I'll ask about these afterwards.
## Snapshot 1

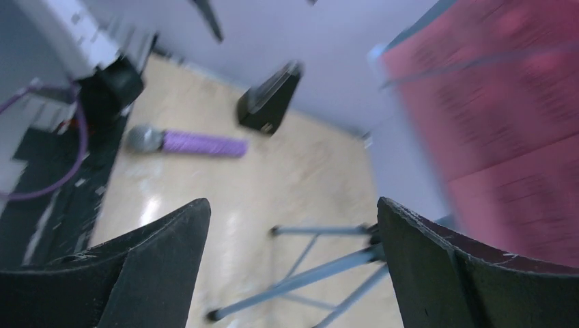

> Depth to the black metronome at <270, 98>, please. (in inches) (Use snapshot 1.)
26.9 inches
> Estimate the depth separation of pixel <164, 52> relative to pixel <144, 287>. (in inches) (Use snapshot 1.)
26.2 inches
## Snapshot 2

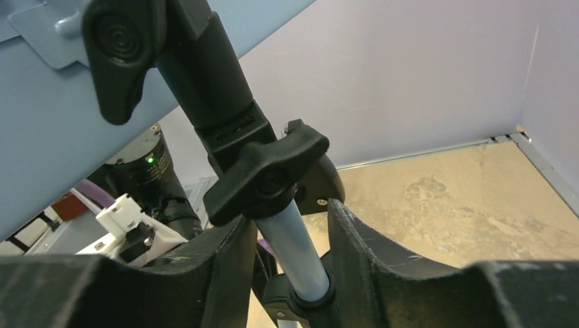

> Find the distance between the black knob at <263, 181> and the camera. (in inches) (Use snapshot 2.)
3.1 inches
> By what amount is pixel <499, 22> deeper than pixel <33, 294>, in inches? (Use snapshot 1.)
7.8 inches
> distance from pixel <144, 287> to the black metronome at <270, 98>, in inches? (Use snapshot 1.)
24.8 inches
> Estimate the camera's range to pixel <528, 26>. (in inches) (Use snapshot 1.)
9.1 inches
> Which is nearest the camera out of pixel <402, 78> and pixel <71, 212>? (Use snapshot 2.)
pixel <402, 78>
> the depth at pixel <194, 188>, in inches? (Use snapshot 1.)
23.3 inches
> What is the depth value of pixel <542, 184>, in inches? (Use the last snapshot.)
20.7 inches
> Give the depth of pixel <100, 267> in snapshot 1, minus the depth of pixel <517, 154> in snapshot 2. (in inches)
-20.9 inches
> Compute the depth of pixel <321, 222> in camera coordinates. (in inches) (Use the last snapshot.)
24.2 inches
